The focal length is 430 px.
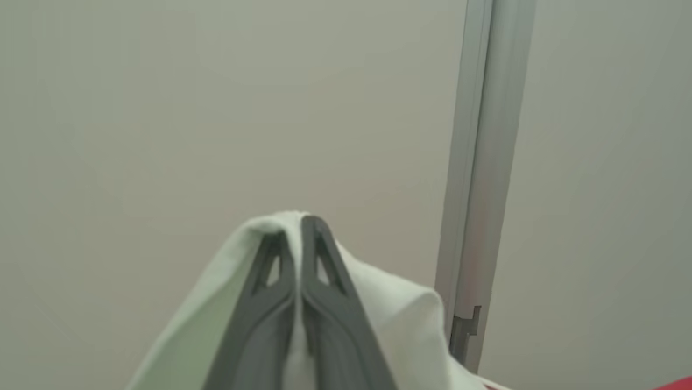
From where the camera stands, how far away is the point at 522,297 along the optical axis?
0.457 metres

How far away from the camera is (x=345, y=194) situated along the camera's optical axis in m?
0.379

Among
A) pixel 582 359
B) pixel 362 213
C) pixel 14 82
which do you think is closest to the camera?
pixel 14 82

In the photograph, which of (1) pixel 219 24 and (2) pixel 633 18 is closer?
(1) pixel 219 24

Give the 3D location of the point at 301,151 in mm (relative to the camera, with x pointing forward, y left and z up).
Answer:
(362, 38, 37)

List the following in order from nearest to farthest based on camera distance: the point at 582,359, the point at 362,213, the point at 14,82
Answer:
the point at 14,82
the point at 362,213
the point at 582,359

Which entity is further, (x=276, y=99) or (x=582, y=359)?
(x=582, y=359)

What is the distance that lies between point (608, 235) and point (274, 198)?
361 millimetres

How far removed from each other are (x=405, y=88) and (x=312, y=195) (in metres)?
0.125

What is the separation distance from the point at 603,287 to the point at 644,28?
0.272 m

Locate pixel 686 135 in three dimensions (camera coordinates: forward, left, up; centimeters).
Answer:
(48.6, -36.8, 6.5)

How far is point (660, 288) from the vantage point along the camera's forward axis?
1.681 ft

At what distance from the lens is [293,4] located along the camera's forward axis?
345 mm

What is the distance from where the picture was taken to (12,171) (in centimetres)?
29.6

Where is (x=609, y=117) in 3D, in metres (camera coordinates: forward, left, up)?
(0.451, -0.265, 0.078)

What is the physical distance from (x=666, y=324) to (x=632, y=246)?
124mm

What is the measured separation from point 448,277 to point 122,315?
29.9cm

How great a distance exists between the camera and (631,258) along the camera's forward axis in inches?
19.32

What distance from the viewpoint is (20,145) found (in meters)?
0.295

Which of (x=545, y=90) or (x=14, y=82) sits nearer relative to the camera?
(x=14, y=82)

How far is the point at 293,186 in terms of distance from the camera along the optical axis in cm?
36.3

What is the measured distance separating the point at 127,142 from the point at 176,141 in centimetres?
3.7

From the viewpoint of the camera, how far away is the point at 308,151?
0.364 meters
